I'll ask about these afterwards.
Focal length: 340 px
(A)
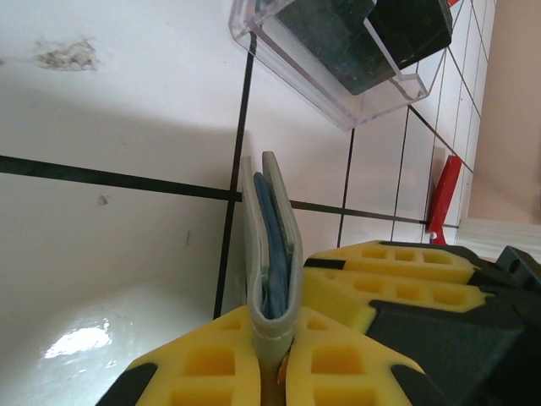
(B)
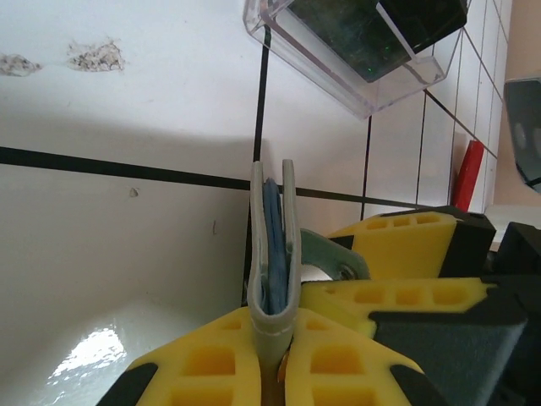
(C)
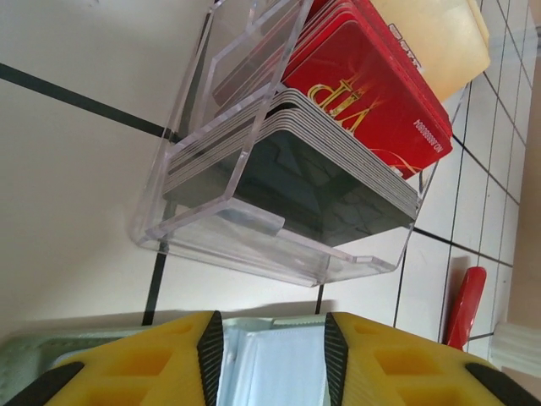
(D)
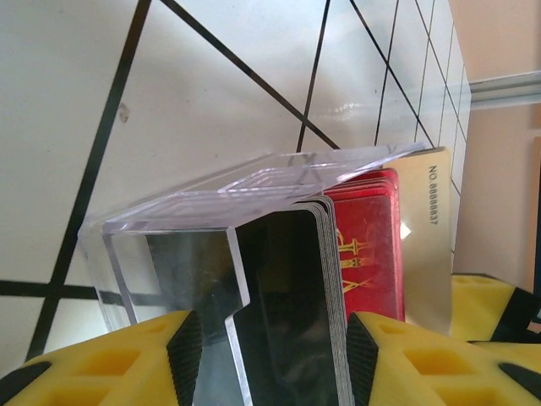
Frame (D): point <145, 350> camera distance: 0.068 m.
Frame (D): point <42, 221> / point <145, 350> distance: 0.049 m.
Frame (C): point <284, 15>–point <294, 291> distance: 0.127 m.
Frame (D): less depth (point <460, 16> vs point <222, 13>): Point <222, 13>.
